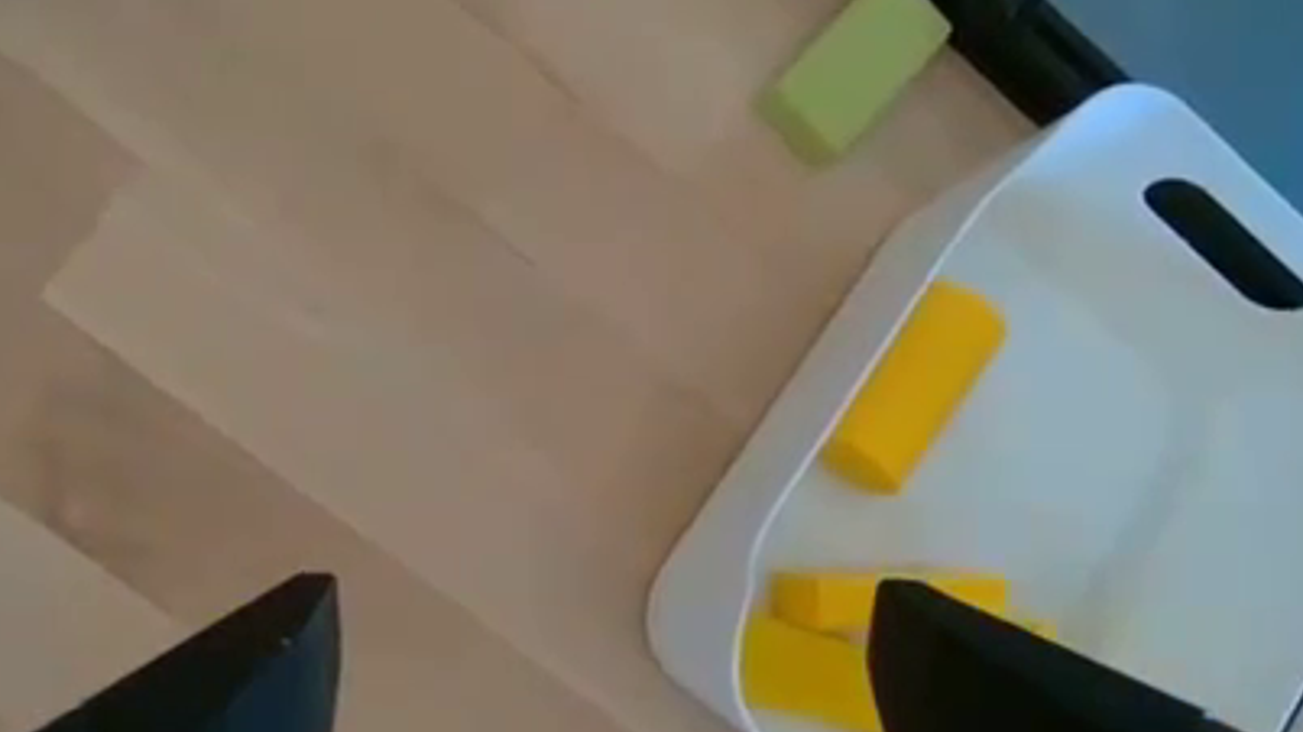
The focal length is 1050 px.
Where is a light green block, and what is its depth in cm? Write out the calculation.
Position in the image: (883, 40)
Edges: (822, 37), (890, 101)
Span in the image = sqrt((890 - 822)^2 + (101 - 37)^2) = 93 px
Physical span: about 3.0 cm
Distance from the camera = focal length * physical span / span in the image = 1050 * 3.0 / 93 = 33.9 cm
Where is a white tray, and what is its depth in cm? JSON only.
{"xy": [1178, 461], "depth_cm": 34.2}
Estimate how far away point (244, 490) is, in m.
0.291
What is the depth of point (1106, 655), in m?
0.341
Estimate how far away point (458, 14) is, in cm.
31.0
